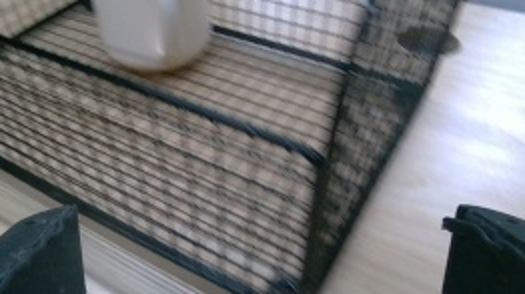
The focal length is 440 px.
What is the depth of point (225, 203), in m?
0.245
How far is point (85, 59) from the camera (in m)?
0.356
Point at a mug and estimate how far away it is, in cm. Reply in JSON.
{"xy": [149, 9], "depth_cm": 27.6}
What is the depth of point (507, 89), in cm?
30.6
